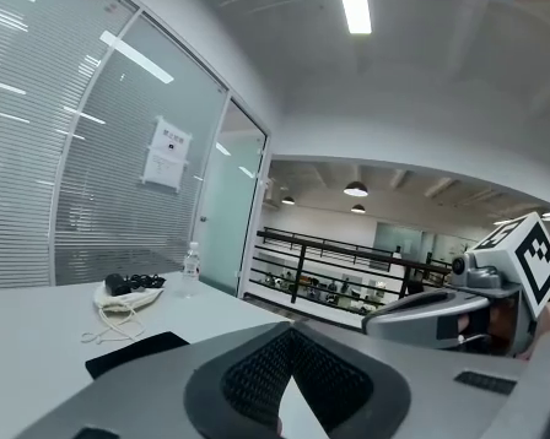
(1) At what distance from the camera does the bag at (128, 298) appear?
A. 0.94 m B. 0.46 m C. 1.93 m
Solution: B.
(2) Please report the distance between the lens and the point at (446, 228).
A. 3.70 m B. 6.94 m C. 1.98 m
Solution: A.
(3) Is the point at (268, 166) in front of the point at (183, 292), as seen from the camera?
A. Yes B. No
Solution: B.
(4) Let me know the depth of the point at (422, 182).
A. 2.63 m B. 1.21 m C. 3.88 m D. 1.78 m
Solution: C.
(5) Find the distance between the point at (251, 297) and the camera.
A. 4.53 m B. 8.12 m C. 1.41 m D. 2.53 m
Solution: D.
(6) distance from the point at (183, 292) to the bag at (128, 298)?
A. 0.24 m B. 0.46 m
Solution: A.
